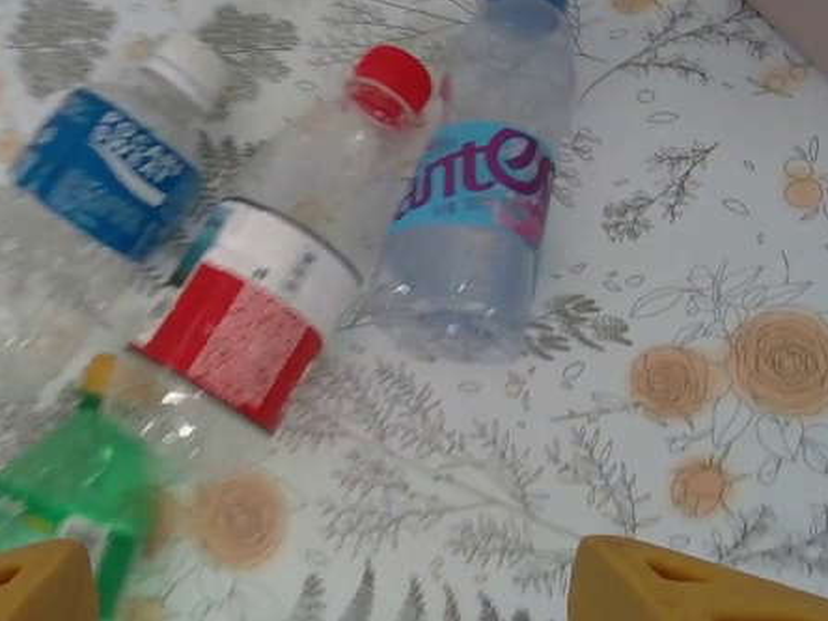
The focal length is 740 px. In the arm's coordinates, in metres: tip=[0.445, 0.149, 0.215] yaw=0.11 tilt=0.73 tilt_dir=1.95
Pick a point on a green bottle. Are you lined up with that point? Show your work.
Green bottle: at (79, 485)
Spot straight below the gripper: (452, 517)
Error right in the picture ≈ -0.129 m
Error up in the picture ≈ 0.011 m
Picture right, in the arm's axes = (cos(yaw), sin(yaw)) = (cos(0.11), sin(0.11)) = (0.994, 0.110)
Picture up, in the arm's axes = (-sin(yaw), cos(yaw)) = (-0.110, 0.994)
Move = error right * picture right + error up * picture up = -0.129 * (0.994, 0.110) + 0.011 * (-0.110, 0.994) = (-0.129, -0.003) m
New position = tip + move = (0.445, 0.149) + (-0.129, -0.003) = (0.316, 0.146) m
Length of the move = sqrt((-0.129)^2 + (-0.003)^2) = 0.129 m
Lined up (within 0.02 m)? 0.129 >= 0.02, so no
